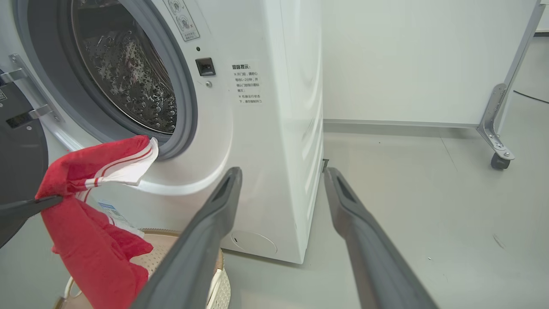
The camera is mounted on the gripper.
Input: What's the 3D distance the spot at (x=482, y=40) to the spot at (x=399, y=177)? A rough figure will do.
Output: 0.49 m
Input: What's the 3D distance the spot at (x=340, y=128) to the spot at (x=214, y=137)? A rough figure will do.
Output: 0.83 m
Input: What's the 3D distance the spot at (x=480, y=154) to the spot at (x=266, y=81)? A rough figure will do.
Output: 0.91 m
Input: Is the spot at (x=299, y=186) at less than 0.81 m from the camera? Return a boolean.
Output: true
